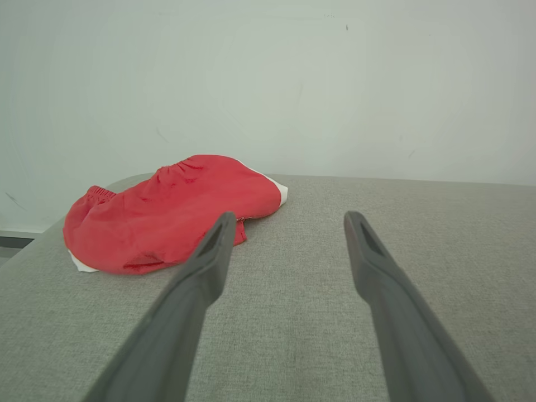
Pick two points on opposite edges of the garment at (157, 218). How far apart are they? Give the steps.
Actual span: about 24.4 cm
Endpoints: (66, 246), (276, 182)
Apparent span = sqrt((276 - 66)^2 + (246 - 182)^2) = 220 px
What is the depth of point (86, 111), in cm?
60.6
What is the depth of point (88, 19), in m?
0.522
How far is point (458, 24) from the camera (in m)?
0.512
